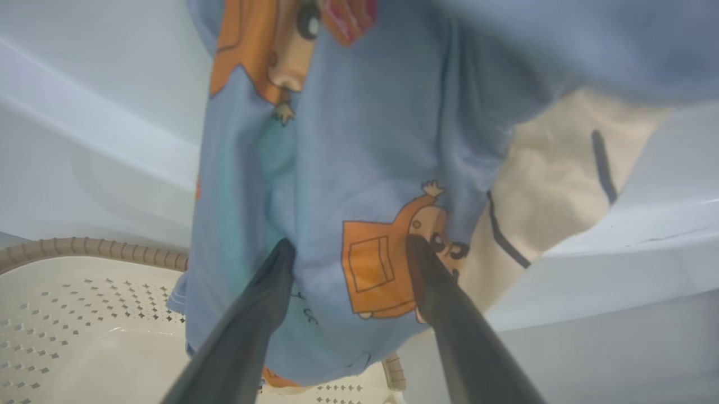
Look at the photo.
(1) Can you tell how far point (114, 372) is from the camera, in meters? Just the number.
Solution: 0.201
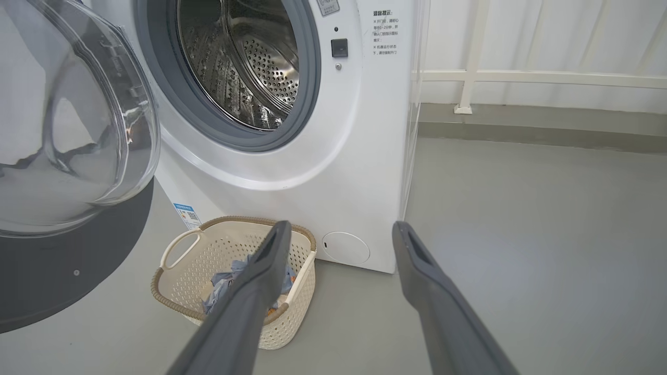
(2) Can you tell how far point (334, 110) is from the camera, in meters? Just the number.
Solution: 0.374
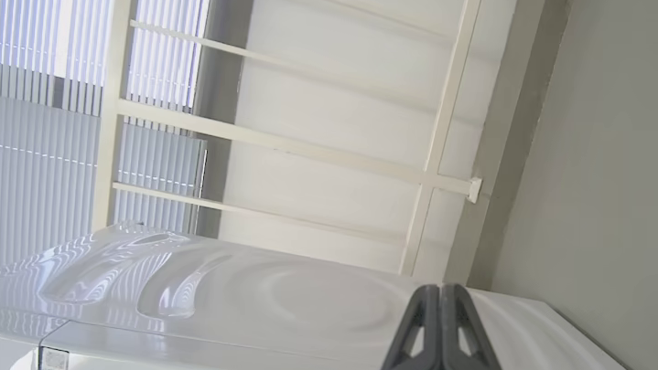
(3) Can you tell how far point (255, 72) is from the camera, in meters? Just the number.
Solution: 1.221
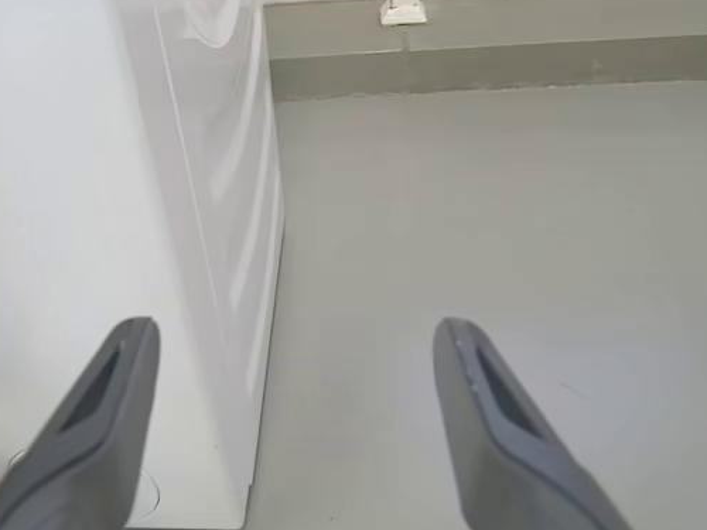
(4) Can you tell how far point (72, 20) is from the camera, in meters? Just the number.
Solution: 0.250
